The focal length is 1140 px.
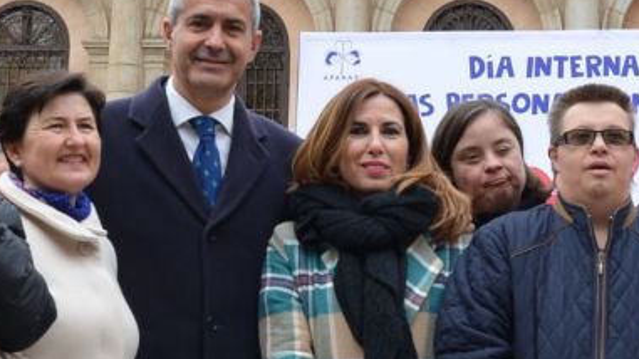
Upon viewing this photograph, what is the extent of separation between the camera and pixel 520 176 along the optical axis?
453cm

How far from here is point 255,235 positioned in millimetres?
4025

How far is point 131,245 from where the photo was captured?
13.2 feet

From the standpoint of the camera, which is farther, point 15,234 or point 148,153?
point 148,153

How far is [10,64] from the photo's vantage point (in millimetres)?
18996

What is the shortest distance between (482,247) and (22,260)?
147cm

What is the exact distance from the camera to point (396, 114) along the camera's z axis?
3.92 m

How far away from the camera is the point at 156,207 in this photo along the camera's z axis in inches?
160

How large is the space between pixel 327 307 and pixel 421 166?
1.99 feet

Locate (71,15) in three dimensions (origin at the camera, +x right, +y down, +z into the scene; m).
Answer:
(-4.09, -2.70, 19.02)

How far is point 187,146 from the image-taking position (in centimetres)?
422

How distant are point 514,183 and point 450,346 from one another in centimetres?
116

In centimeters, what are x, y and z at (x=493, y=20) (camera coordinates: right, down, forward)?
(277, -251, 1803)

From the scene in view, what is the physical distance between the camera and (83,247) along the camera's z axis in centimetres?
359

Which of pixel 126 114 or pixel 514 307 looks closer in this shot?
pixel 514 307

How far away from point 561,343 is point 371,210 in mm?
754

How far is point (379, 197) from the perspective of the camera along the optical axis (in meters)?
3.74

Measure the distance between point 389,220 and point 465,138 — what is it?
95cm

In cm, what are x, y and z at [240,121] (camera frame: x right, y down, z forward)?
(-29, -22, 428)

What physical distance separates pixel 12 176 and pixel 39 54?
1577 cm
